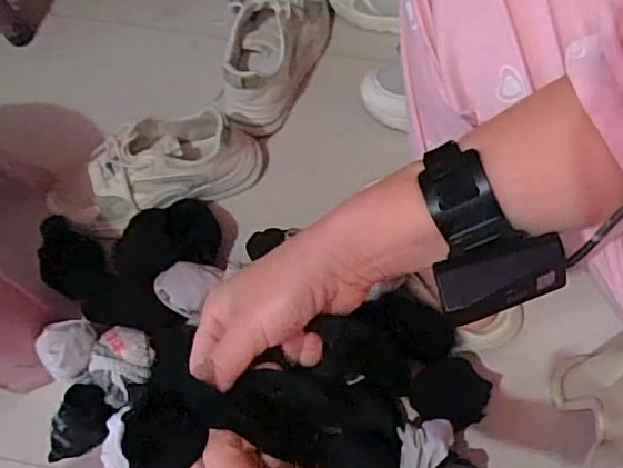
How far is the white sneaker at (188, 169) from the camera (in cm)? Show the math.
Opposite edges: (93, 199), (264, 146)
True size across the line of sight ~ 21.6 cm
Apparent size = sqrt((264 - 93)**2 + (199 - 146)**2) = 179 px
Focal length ~ 640 px
Distance = focal length * true size / apparent size = 640 * 21.6 / 179 = 77.2 cm
